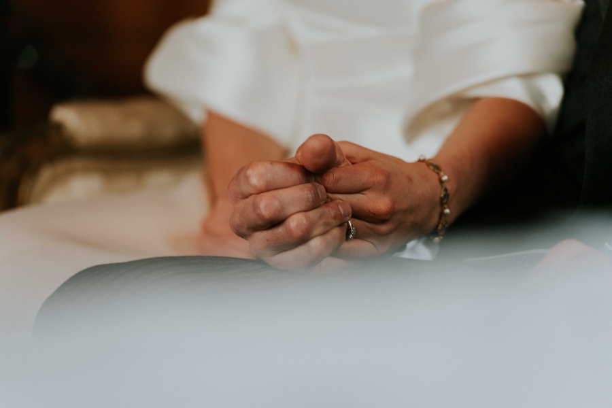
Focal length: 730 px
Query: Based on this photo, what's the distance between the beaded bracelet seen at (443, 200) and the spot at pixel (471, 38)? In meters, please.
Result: Roughly 0.185 meters
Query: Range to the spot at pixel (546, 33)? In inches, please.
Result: Roughly 25.9 inches
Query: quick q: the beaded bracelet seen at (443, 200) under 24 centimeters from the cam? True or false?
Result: False
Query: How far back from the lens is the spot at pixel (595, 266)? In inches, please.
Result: Roughly 19.6 inches
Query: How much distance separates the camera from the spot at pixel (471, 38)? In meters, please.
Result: Roughly 0.678 meters
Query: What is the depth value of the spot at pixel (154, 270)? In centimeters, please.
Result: Roughly 51.5 centimeters
